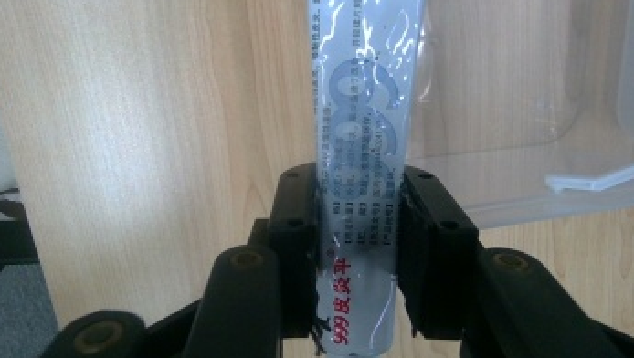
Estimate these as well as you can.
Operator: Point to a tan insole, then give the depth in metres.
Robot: I can't answer that: there isn't a tan insole in the photo.
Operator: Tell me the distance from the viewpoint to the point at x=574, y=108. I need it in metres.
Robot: roughly 0.271 m
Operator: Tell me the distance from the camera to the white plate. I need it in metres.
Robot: This image doesn't seem to have a white plate in it.
